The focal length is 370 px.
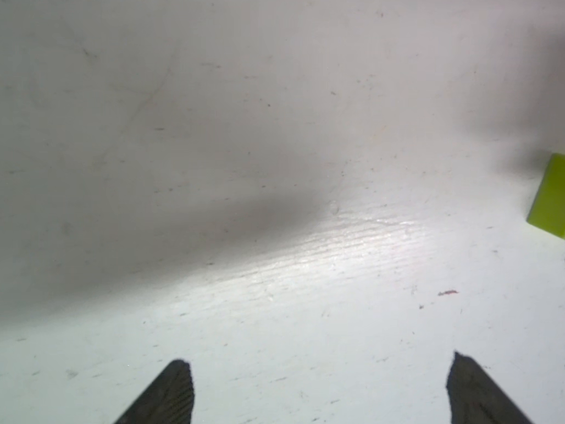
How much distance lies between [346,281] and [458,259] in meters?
0.051

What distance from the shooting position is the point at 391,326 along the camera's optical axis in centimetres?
15.8

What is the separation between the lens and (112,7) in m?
0.104

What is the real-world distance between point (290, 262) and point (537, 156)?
112mm

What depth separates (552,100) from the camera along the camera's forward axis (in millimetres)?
138

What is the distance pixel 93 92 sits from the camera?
0.363 feet

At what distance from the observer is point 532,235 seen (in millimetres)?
158

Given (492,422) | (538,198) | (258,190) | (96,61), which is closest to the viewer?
(492,422)

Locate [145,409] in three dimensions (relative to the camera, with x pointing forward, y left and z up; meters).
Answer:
(0.084, 0.027, -0.037)

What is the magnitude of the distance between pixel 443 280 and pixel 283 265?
0.072 meters

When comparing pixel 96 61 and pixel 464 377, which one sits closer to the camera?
pixel 464 377

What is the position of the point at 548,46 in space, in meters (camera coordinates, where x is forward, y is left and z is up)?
(0.130, -0.106, 0.061)

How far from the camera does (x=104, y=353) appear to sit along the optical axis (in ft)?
0.451

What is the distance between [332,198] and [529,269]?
0.106 meters

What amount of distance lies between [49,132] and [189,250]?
2.06 inches

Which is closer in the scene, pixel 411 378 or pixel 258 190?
pixel 258 190

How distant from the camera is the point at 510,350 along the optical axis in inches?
6.99

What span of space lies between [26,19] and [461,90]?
0.455 feet

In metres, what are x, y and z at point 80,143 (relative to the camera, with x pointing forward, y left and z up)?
(0.115, 0.058, 0.020)

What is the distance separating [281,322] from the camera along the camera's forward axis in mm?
147

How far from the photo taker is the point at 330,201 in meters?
0.134

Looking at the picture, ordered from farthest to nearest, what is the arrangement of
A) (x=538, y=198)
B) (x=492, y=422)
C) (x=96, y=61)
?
(x=538, y=198) > (x=96, y=61) > (x=492, y=422)

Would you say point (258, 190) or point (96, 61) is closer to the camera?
point (96, 61)
